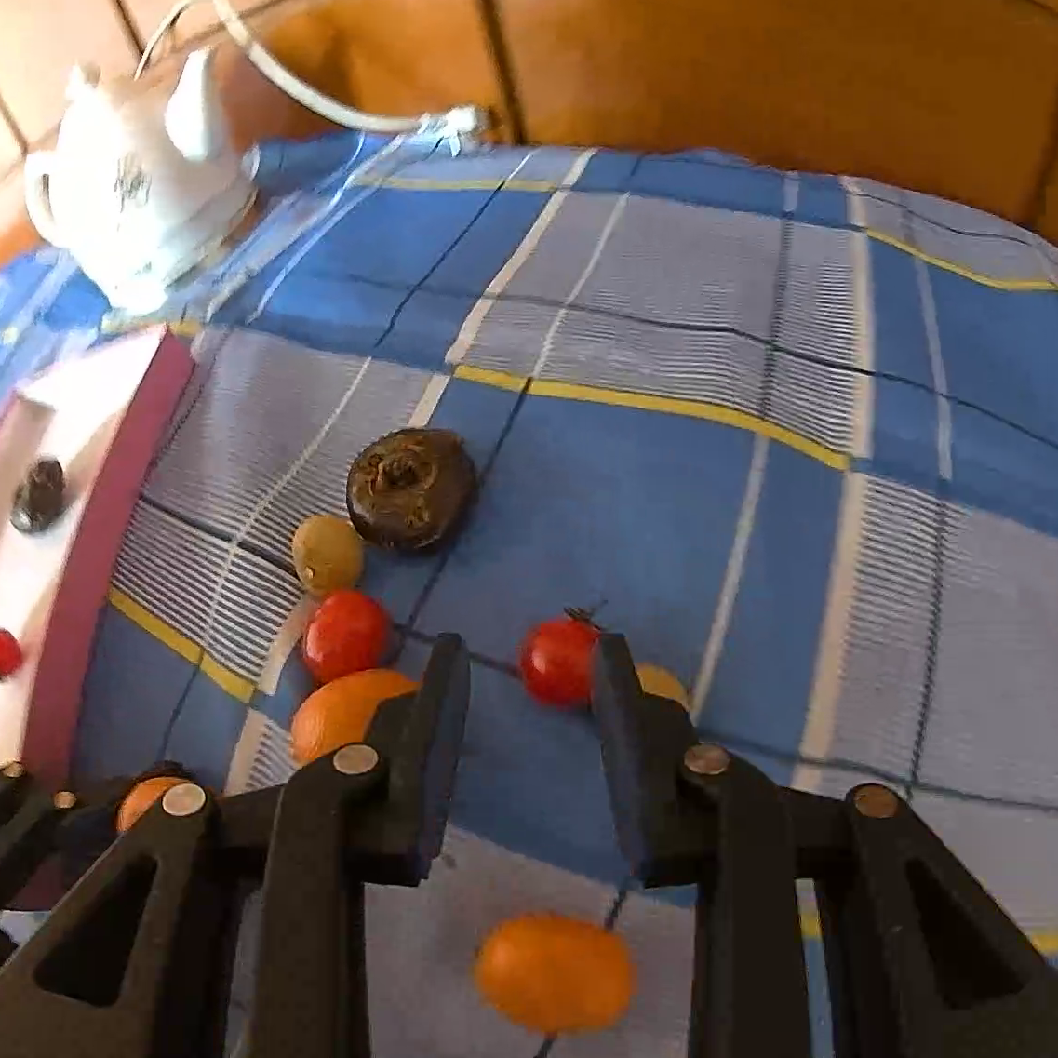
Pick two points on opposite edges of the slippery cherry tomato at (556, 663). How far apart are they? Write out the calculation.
Real span ≈ 2.6 cm
Edge pixels: (551, 705), (563, 616)
Span in pixels = √((563 - 551)² + (705 - 616)²) = 90 px
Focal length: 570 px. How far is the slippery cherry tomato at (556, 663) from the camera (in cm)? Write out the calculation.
Distance = focal length × real span / span in pixels = 570 × 2.6 / 90 = 16.5 cm
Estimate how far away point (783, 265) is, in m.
0.245
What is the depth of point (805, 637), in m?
0.160
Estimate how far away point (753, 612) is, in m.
0.167
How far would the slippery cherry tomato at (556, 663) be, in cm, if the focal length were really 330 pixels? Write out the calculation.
Distance = focal length × real span / span in pixels = 330 × 2.6 / 90 = 9.5 cm
